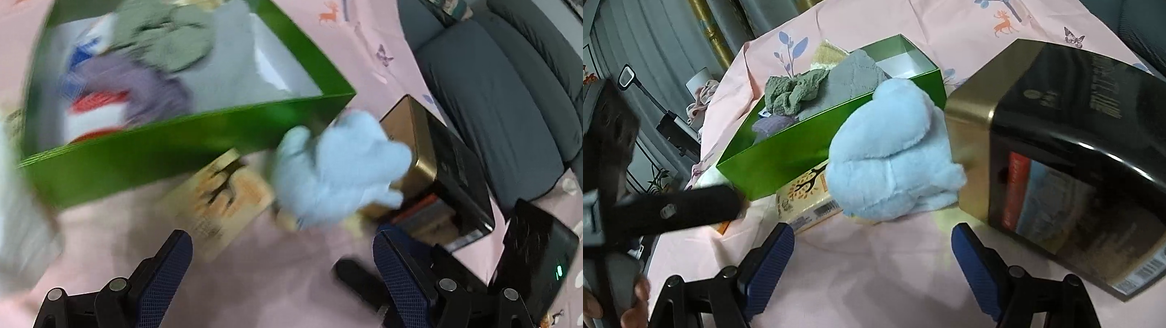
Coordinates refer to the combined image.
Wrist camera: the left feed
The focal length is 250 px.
- How wide does the hand have to open to take the blue plush located at (339, 170) (millimeters)? Reply in plain English.
- Measured across, the blue plush located at (339, 170) comes to 65 millimeters.
- Find the distance between the blue plush located at (339, 170) and the camera. (in millimeters) Reply in plain English.
- The distance between the camera and the blue plush located at (339, 170) comes out to 157 millimeters.
